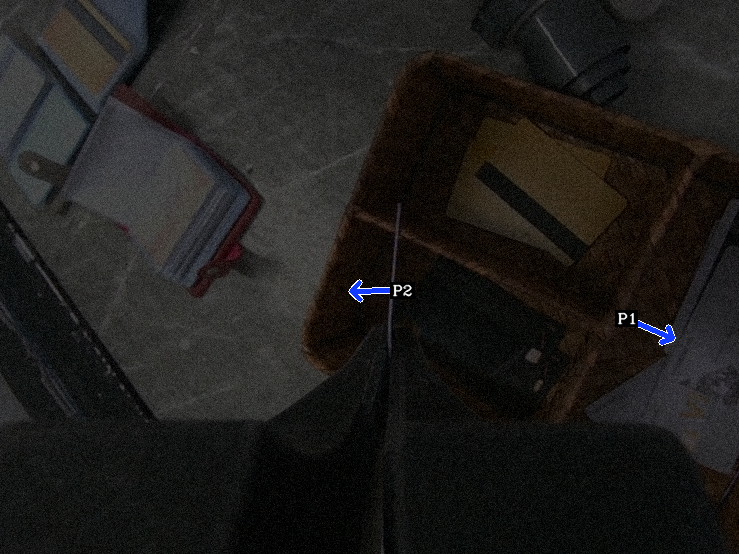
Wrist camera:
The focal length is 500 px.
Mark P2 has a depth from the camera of 34.1 cm.
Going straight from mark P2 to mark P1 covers 20.3 cm.
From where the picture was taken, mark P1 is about 28.6 cm away.
